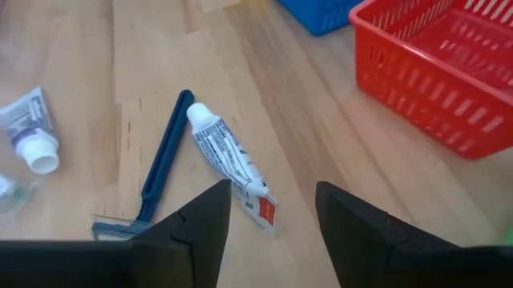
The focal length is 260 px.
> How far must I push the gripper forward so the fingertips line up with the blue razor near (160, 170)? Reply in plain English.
5.3 cm forward.
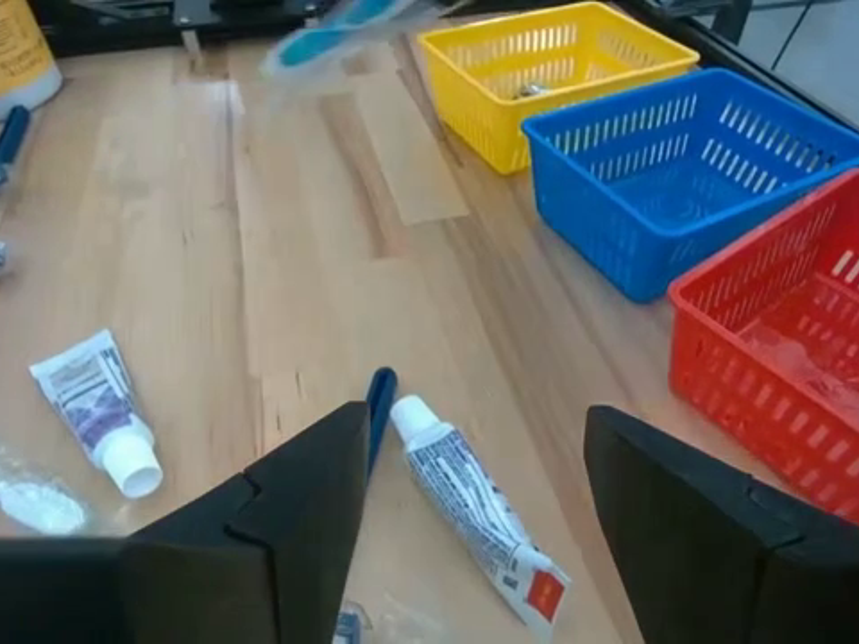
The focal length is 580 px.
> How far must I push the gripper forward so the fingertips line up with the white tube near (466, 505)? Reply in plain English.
6.9 cm forward.
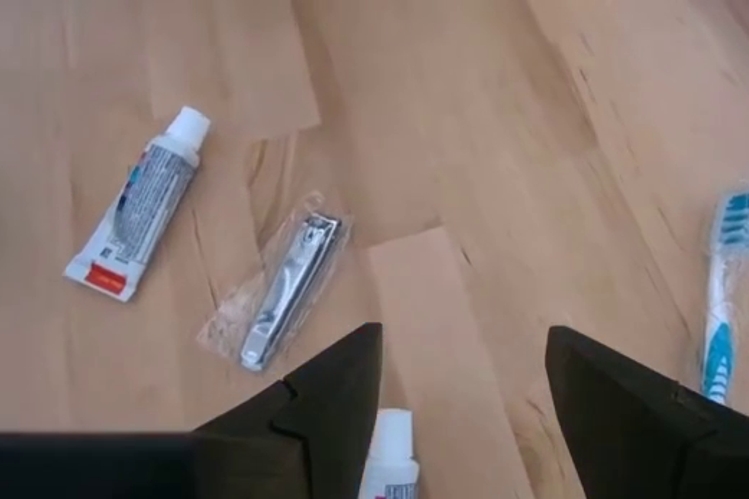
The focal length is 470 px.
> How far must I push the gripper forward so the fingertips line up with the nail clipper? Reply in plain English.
10.3 cm forward.
